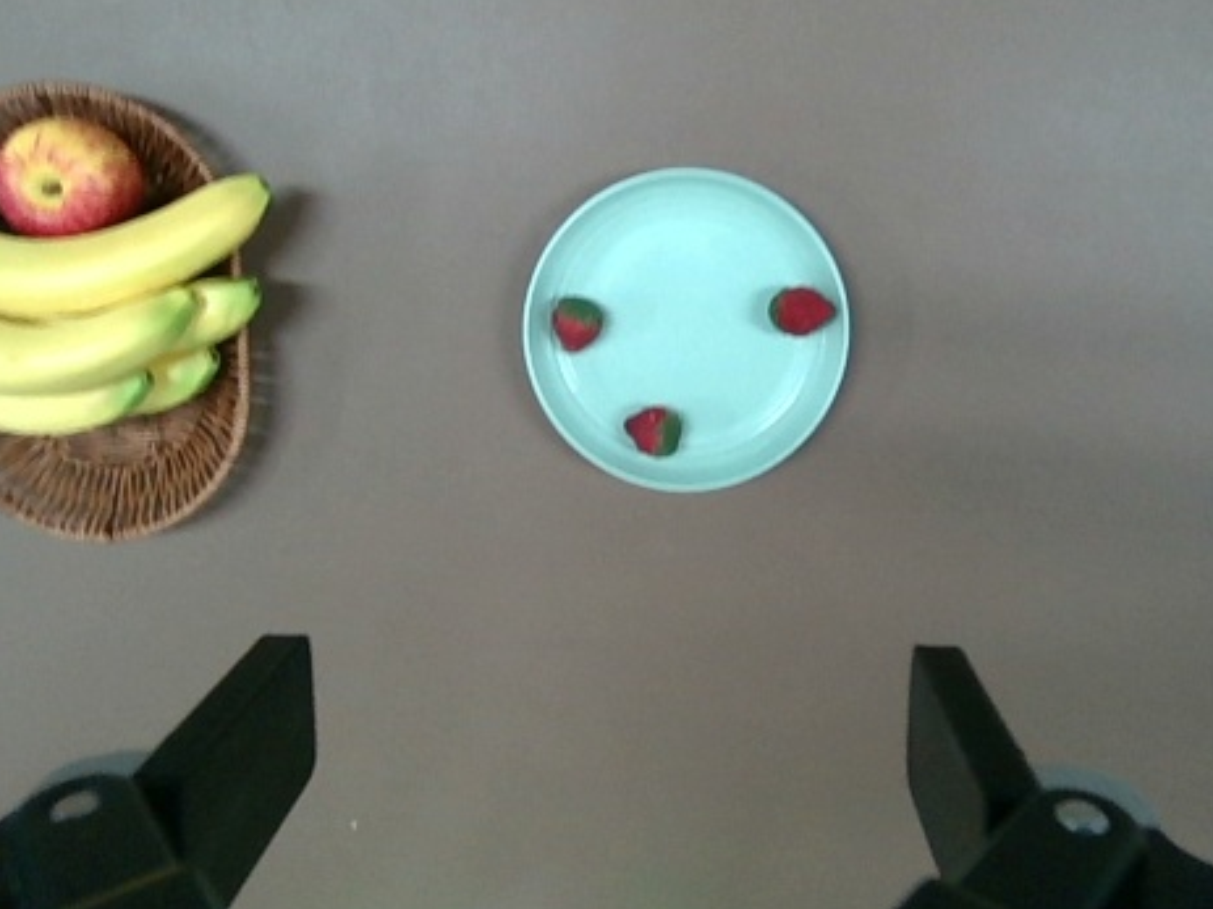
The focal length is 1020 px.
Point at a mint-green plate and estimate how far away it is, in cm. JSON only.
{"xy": [682, 255], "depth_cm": 63.4}
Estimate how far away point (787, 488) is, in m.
0.662
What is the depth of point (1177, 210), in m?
0.638
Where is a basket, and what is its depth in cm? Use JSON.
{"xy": [134, 478], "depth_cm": 64.6}
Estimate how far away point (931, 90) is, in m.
0.626
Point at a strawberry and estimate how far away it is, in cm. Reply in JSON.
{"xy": [800, 310], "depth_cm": 61.4}
